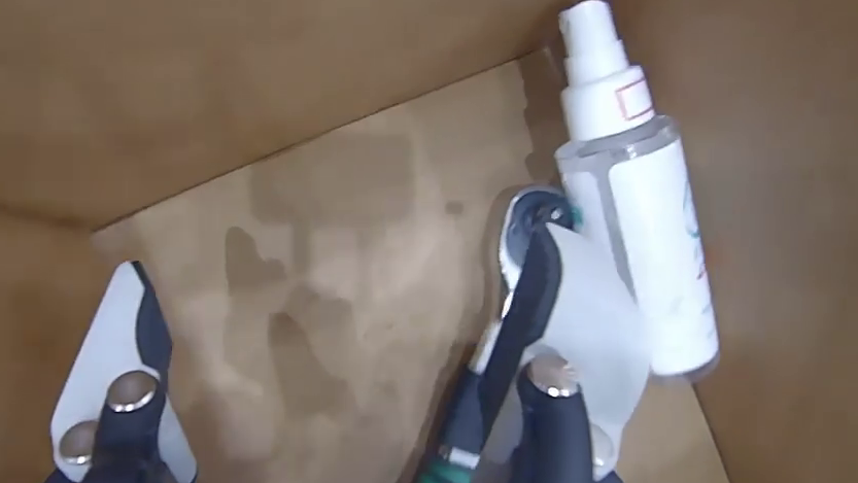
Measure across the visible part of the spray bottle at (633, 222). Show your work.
Real size ≈ 13.1 cm
Edge pixels: (587, 1), (666, 377)
Size in pixels = √((666 − 587)² + (377 − 1)²) = 384 px
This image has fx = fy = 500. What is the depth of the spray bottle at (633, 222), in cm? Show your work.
Depth = focal length × real size ÷ size in pixels = 500 × 13.1 ÷ 384 = 17.1 cm
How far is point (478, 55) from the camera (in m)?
0.192
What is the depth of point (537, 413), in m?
0.075
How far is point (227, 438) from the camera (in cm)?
20.9
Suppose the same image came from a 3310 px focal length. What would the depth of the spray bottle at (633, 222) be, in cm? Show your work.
Depth = focal length × real size ÷ size in pixels = 3310 × 13.1 ÷ 384 = 112.9 cm
